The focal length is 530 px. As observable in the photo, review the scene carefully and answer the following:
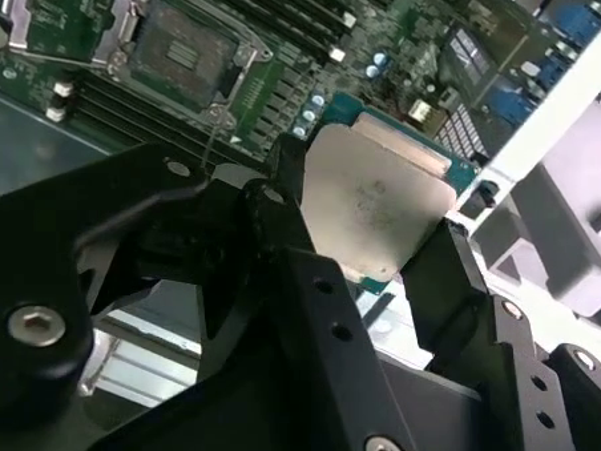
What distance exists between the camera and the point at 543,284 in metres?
0.444

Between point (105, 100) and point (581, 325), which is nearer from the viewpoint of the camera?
point (105, 100)

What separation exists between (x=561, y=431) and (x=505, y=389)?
1.0cm

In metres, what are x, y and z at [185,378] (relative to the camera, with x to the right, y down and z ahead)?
(-0.122, 0.163, 0.567)

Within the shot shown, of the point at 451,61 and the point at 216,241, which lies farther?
the point at 451,61

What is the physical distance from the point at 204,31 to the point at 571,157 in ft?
0.906

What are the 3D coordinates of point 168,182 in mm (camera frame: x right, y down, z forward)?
(-24, -8, 100)

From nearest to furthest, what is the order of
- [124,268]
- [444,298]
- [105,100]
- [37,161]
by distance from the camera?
[124,268]
[444,298]
[37,161]
[105,100]

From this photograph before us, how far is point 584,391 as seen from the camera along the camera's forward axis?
101 mm

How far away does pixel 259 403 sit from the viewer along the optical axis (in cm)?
7.2

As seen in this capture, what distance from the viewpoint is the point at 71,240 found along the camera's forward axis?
77mm

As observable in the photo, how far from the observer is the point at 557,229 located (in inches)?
12.42

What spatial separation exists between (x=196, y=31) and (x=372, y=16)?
11.4cm

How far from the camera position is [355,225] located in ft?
0.482

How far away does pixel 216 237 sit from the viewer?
0.105m

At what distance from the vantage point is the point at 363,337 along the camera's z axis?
0.079 m

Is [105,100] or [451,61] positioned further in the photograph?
[105,100]

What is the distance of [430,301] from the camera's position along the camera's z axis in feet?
0.447

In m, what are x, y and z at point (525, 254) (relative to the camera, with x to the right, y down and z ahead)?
(0.189, 0.024, 0.429)

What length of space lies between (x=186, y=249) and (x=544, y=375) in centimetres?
7.1

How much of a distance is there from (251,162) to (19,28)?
16.4 centimetres

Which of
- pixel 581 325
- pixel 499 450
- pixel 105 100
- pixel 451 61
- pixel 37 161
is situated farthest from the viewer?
pixel 581 325

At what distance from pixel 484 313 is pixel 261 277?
0.178 feet
